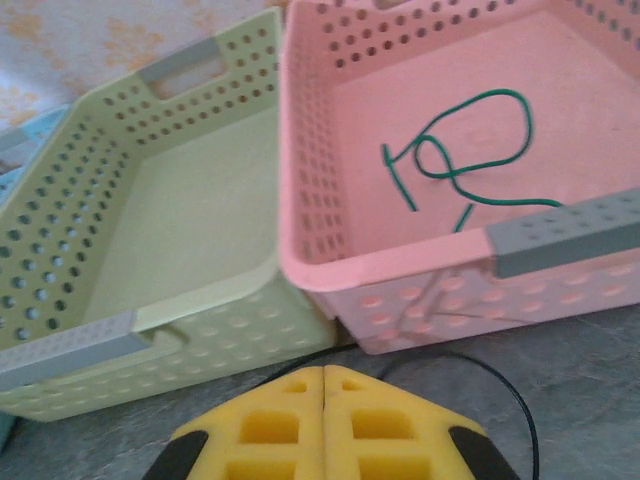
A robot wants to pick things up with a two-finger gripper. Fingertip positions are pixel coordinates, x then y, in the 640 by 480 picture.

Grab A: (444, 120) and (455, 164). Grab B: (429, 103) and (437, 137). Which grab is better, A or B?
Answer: A

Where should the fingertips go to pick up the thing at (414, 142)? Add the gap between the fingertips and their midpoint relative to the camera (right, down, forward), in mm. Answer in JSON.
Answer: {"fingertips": [[450, 121], [464, 158]], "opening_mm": 40, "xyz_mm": [86, -63, 251]}

